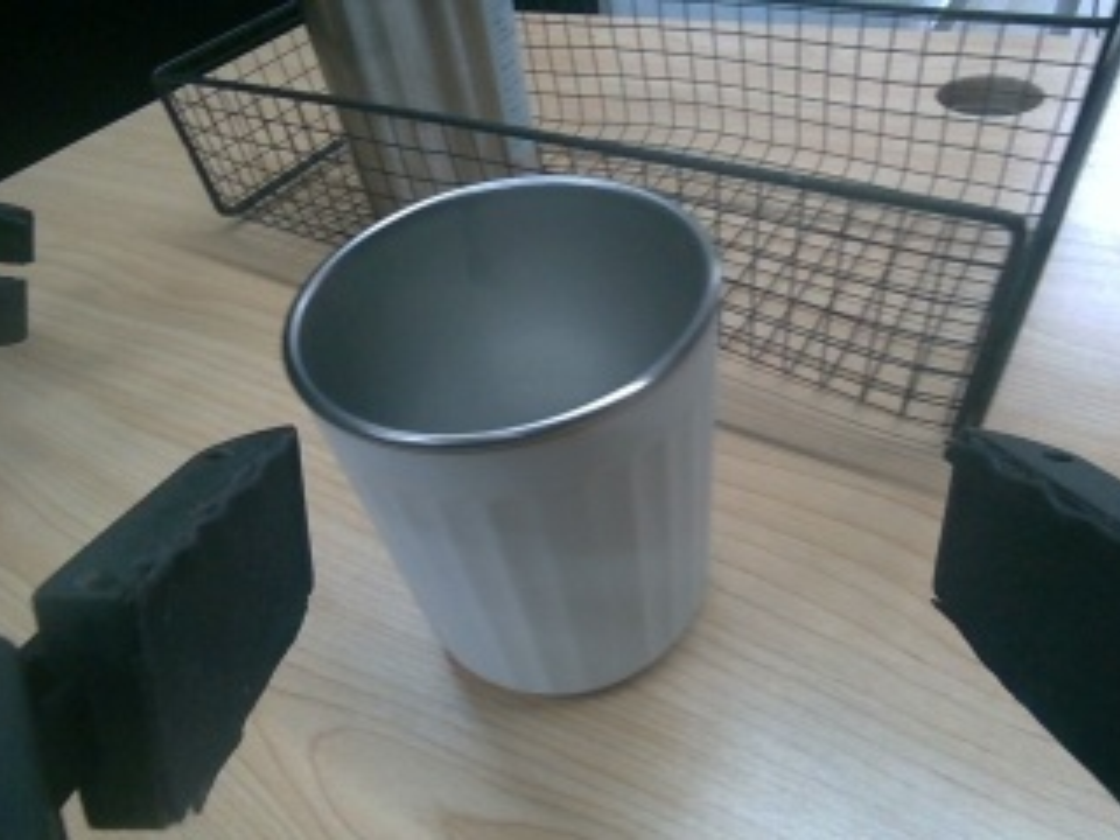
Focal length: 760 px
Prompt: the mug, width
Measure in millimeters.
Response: 72 mm

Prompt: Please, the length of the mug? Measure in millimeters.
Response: 122 mm

